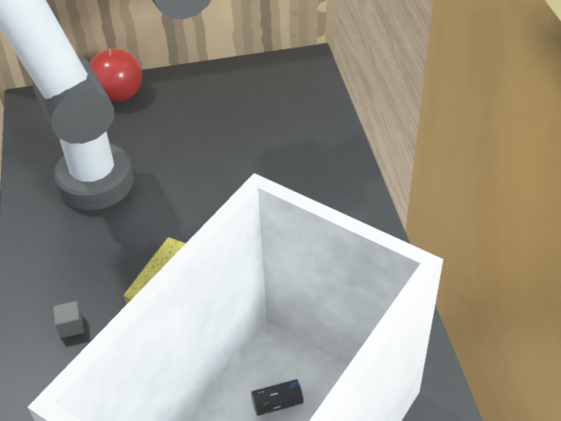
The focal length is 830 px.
Query: Could you check if the block at pixel <68, 319> is closer to the camera than 65 centimetres?
Result: No
Query: Could you check if the battery at pixel <277, 397> is closer to the camera than 40 centimetres?
Result: No
Query: Could you check if the spot at <311, 407> is closer to the camera than 50 centimetres?
Result: No
